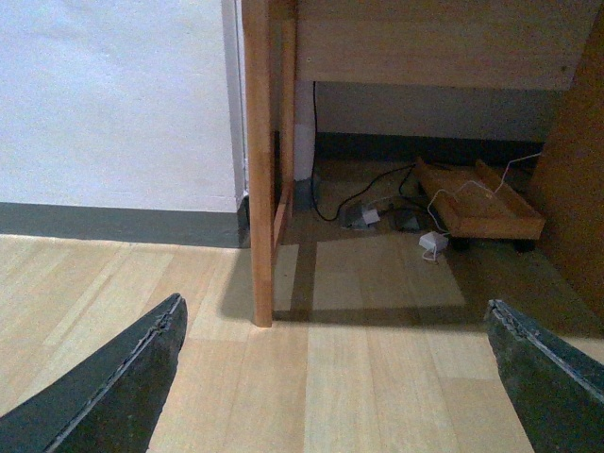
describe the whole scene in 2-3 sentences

The camera looks across a light wood-look floor toward a white wall with a dark grey baseboard. A wooden piece of furniture stands on the right, and in the shade under it are some cables, small plug-like items and a brown wooden tray-like object. Dark, mesh-textured gripper fingers poke in from the lower left and right.

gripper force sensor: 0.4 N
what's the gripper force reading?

0.4 N

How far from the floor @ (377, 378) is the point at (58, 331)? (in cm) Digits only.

63.9

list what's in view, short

Floor, white wall, dark baseboard, wooden furniture, cables, small plug-like items, a wooden tray-like object and two gripper fingers.

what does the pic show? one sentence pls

A wooden desk or table seen from low down on a pale wood-look floor, with cables and a wooden tray-like object underneath and two dark gripper fingers in the foreground.

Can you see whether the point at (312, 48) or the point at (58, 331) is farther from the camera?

point at (312, 48)

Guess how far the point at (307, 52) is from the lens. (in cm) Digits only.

94.4

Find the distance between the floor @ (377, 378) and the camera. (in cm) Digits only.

67.0

